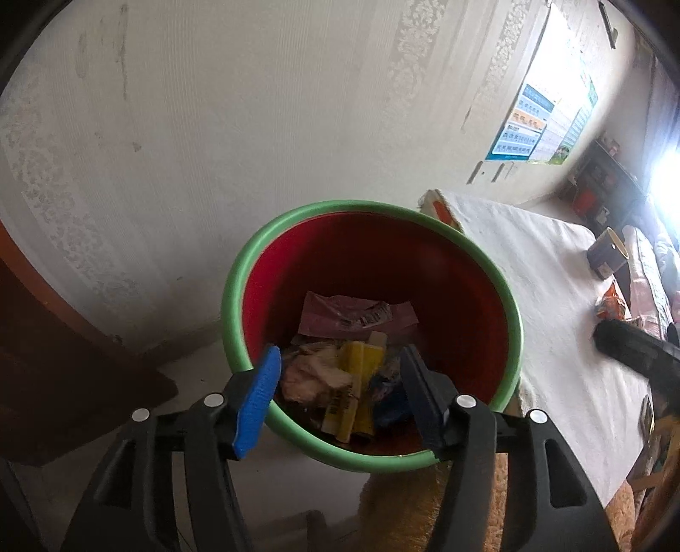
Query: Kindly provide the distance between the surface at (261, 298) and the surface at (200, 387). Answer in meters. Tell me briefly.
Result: About 0.463 m apart.
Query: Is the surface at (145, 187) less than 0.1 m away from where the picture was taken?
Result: no
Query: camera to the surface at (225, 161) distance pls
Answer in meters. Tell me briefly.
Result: 0.286 m or so.
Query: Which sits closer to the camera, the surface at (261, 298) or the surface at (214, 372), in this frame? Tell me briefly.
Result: The closer one is the surface at (261, 298).
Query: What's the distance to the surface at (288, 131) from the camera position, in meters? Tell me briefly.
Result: I'd estimate 0.299 m.
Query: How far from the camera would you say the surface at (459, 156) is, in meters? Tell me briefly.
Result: Estimated at 0.537 m.
